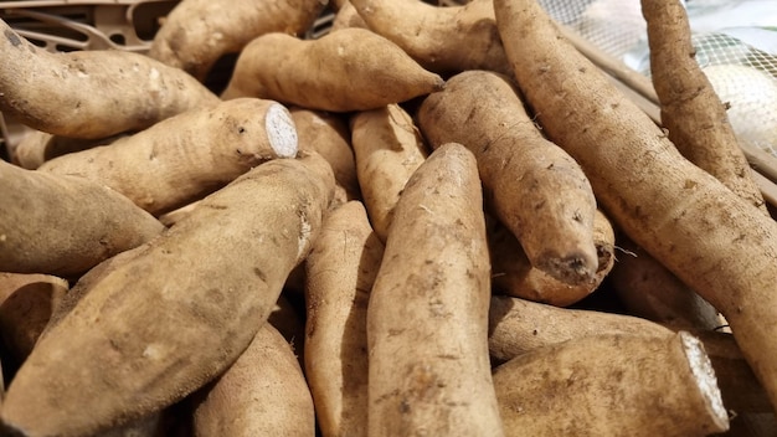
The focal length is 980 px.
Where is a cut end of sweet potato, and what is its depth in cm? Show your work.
Pixel: (705, 379)
Opposite edges: (685, 332), (725, 430)
Span in pixels = √((725 − 685)² + (430 − 332)²) = 106 px
Real span ≈ 5.0 cm
Distance from the camera = focal length × real span / span in pixels = 980 × 5.0 / 106 = 46.2 cm
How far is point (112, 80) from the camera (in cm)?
63.2
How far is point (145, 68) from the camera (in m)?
0.66
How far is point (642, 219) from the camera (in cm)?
55.4
